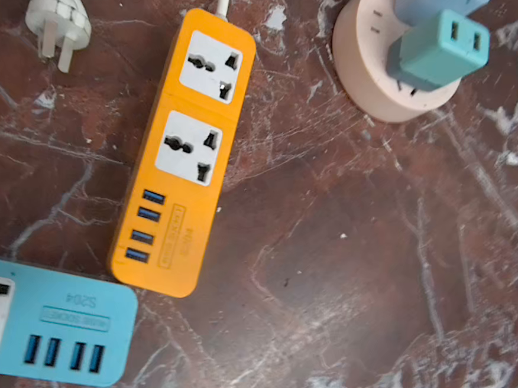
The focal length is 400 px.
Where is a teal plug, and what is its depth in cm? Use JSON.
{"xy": [439, 51], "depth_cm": 24.5}
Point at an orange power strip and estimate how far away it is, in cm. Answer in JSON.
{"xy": [179, 171], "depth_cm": 22.6}
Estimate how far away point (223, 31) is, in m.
0.244
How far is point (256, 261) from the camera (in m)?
0.268
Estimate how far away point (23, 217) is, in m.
0.227
